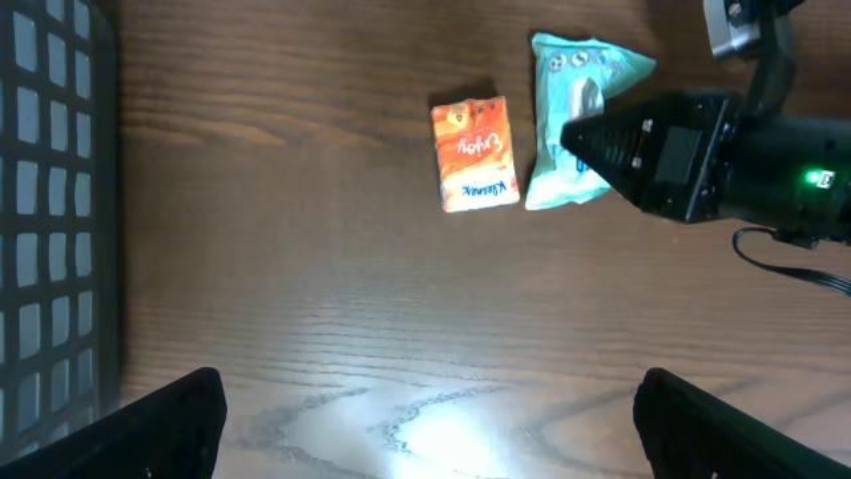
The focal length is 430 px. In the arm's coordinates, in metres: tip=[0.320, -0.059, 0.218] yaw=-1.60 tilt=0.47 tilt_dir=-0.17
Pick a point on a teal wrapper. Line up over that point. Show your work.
Teal wrapper: pixel (589, 71)
Spot straight below the gripper: (406, 287)
Gap right in the image ≈ 0.119 m
Gap up in the image ≈ 0.149 m
Image right, in the arm's axes = (cos(yaw), sin(yaw)) = (cos(-1.60), sin(-1.60)) = (-0.029, -1.000)
Image up, in the arm's axes = (-sin(yaw), cos(yaw)) = (1.000, -0.029)
Move = gap right × image right + gap up × image up = 0.119 × (-0.029, -1.000) + 0.149 × (1.000, -0.029) = (0.146, -0.123) m
Target = tip + move = (0.320, -0.059) + (0.146, -0.123) = (0.466, -0.182) m
Length of the move = √(0.146² + (-0.123)²) = 0.191 m
Lined up before the move (within 0.02 m)? 0.191 ≥ 0.02, so no
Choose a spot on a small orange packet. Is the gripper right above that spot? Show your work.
Small orange packet: pixel (471, 121)
Spot straight below the gripper: (406, 287)
Gap right in the image ≈ 0.043 m
Gap up in the image ≈ 0.116 m
Image right, in the arm's axes = (cos(yaw), sin(yaw)) = (cos(-1.60), sin(-1.60)) = (-0.029, -1.000)
Image up, in the arm's axes = (-sin(yaw), cos(yaw)) = (1.000, -0.029)
Move = gap right × image right + gap up × image up = 0.043 × (-0.029, -1.000) + 0.116 × (1.000, -0.029) = (0.115, -0.046) m
Target = tip + move = (0.320, -0.059) + (0.115, -0.046) = (0.435, -0.105) m
Length of the move = √(0.115² + (-0.046)²) = 0.124 m
Lined up (within 0.02 m)? 0.124 ≥ 0.02, so no
